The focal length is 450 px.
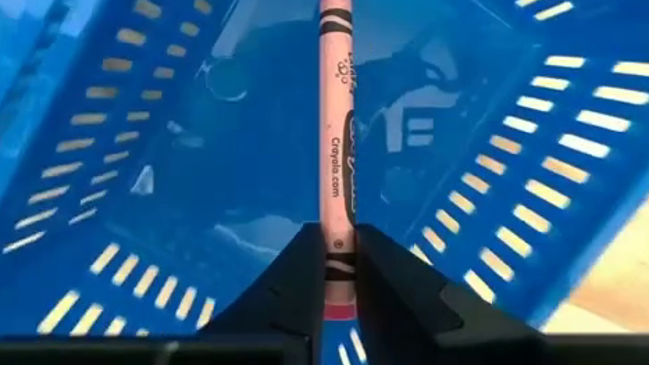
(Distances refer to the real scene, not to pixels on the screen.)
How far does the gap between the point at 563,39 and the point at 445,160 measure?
0.047 metres

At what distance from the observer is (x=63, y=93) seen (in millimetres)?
83

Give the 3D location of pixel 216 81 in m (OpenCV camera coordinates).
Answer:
(-0.033, -0.031, 0.134)

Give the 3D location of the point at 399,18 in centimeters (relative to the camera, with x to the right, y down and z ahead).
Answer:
(2.2, -4.9, 13.2)

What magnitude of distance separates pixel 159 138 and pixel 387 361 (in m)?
0.095

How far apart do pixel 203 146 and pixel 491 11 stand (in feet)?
0.312

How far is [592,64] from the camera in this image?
0.379 feet

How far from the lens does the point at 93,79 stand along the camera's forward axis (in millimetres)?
90

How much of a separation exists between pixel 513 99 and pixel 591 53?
0.024 meters

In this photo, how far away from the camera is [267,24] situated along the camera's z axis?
0.131 meters

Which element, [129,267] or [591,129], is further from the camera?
[129,267]

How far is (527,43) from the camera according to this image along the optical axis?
133mm

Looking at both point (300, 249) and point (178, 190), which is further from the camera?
point (178, 190)

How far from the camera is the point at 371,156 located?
142 mm

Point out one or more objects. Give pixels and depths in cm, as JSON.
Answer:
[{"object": "crayon", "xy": [335, 104], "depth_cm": 10.6}]

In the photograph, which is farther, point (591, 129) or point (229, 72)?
point (229, 72)

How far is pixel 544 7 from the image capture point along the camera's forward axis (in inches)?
4.86

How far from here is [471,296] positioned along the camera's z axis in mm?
72
